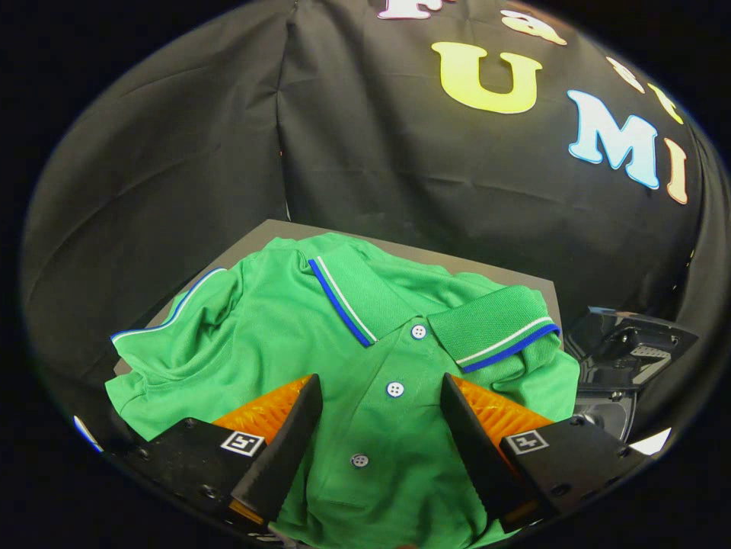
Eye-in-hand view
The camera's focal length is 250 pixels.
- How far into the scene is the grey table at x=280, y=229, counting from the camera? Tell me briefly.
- The grey table at x=280, y=229 sits 13.5 inches from the camera.
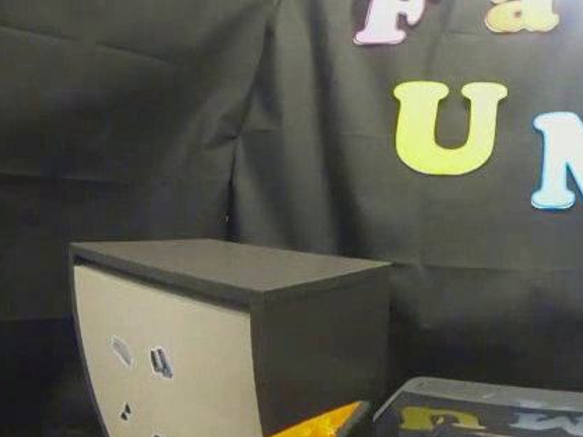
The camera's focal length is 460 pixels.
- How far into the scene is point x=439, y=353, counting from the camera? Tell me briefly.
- Point x=439, y=353 sits 43.5 inches from the camera.
